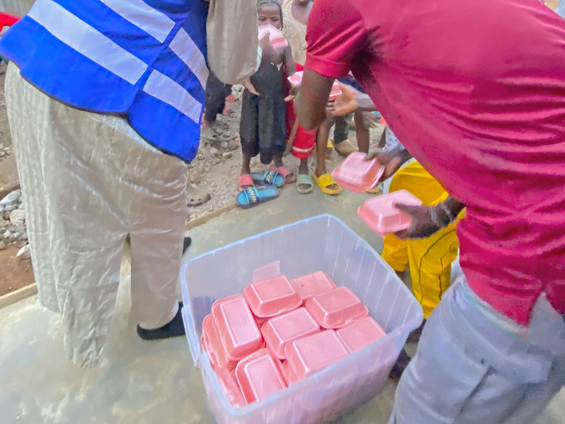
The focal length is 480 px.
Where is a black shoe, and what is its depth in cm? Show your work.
Location: (165, 328)
Endpoints: (141, 337), (183, 321)
Size in the image = sqrt((183 - 141)^2 + (337 - 321)^2) = 45 px
Real size ≈ 15.6 cm
Distance from the camera = focal length * real size / size in the image = 480 * 15.6 / 45 = 166.4 cm
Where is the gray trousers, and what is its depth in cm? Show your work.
Location: (96, 215)
Endpoints: (11, 63), (133, 321)
Size in the image = sqrt((133 - 11)^2 + (321 - 63)^2) = 285 px
Real size ≈ 80.0 cm
Distance from the camera = focal length * real size / size in the image = 480 * 80.0 / 285 = 134.7 cm
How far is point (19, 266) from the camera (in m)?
2.361
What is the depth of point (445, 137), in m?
0.871
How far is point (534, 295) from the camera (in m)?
0.837
